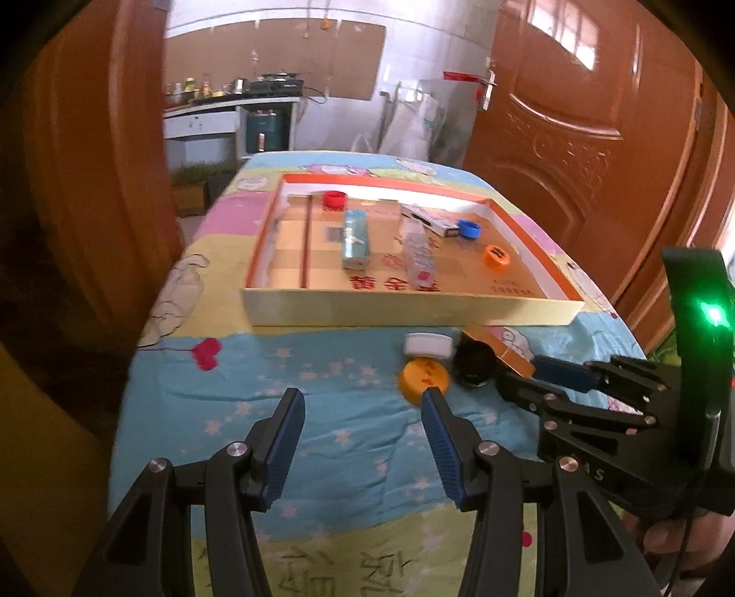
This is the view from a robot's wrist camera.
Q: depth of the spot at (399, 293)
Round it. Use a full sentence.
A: Looking through the camera, the spot at (399, 293) is about 18 centimetres away.
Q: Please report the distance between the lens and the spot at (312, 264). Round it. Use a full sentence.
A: The spot at (312, 264) appears at a camera distance of 24 centimetres.
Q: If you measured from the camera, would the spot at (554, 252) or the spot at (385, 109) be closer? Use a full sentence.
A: Comparing the spot at (554, 252) and the spot at (385, 109), the smaller distance from the camera belongs to the spot at (554, 252).
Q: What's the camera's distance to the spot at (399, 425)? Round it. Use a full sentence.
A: The z-distance from the camera to the spot at (399, 425) is 15 centimetres.
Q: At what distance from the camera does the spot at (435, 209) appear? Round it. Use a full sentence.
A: The spot at (435, 209) sits 36 centimetres from the camera.
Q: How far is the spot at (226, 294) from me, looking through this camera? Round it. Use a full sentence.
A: The z-distance from the camera to the spot at (226, 294) is 20 centimetres.
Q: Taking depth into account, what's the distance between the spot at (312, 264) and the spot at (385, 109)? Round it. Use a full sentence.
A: The distance of the spot at (312, 264) from the spot at (385, 109) is about 207 centimetres.
